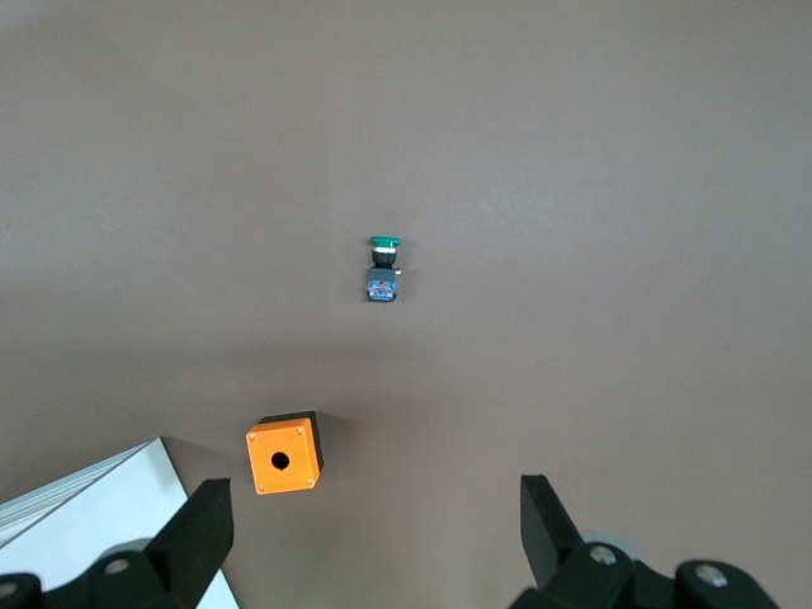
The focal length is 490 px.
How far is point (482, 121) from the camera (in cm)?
60.2
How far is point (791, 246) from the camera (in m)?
0.607
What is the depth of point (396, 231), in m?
0.620
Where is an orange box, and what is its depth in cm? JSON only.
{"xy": [283, 443], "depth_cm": 59.3}
